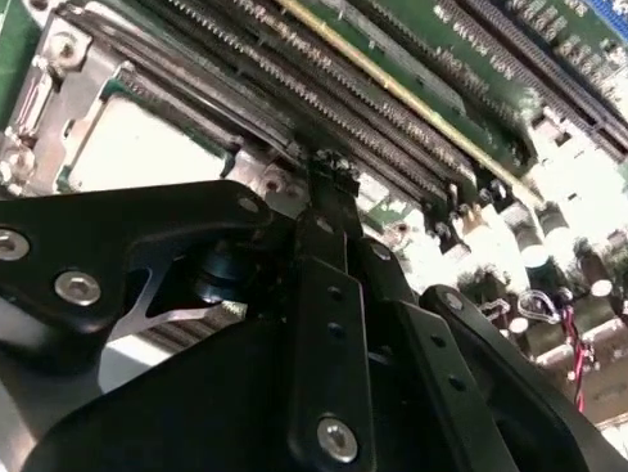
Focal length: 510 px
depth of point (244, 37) 12.9 cm.
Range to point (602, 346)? 17.6 cm.
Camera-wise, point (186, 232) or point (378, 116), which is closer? Point (186, 232).
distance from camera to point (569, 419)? 9.5 cm.
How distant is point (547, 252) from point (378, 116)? 6.9 cm.
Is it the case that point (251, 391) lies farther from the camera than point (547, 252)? No.
